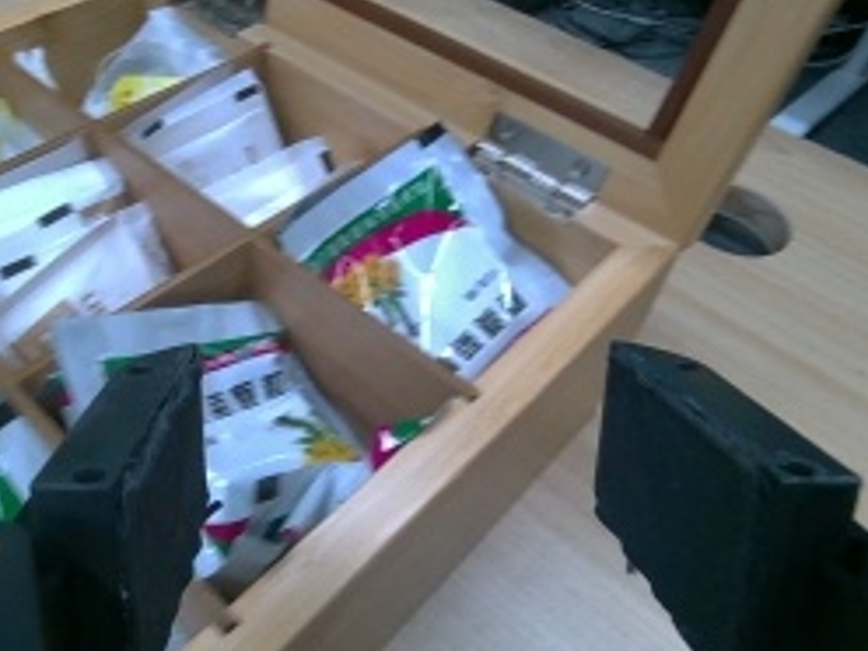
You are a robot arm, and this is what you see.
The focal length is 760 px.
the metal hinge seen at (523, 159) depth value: 9 in.
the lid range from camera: 9 in.
